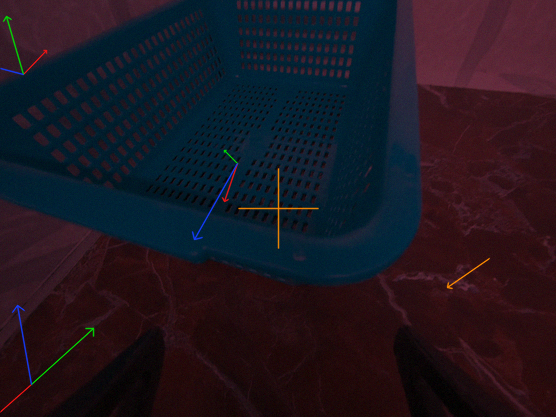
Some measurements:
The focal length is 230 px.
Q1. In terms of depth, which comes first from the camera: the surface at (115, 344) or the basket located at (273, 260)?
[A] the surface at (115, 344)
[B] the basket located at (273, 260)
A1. B

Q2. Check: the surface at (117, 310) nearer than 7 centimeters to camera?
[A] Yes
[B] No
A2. B

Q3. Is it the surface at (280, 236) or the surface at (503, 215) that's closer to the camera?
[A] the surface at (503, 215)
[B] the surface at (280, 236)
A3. B

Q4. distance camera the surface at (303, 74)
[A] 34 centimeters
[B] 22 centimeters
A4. A

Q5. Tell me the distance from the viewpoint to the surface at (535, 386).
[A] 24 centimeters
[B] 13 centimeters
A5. B

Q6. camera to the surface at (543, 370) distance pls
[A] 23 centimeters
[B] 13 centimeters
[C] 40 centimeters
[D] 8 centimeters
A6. B

